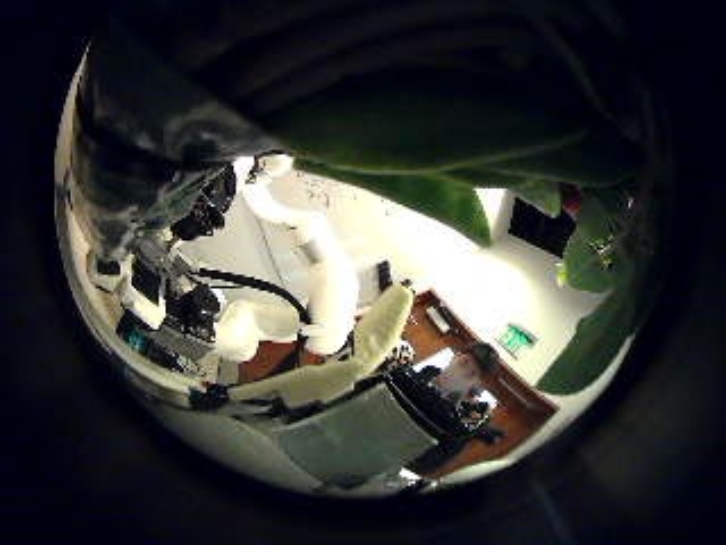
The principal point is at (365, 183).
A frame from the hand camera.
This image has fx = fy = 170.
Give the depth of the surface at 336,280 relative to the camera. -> 0.274 m
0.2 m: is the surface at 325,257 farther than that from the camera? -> yes
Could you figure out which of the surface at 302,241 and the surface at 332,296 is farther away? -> the surface at 302,241
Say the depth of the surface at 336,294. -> 0.259 m
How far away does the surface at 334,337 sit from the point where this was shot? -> 0.235 m
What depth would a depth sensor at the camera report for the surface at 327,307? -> 0.247 m
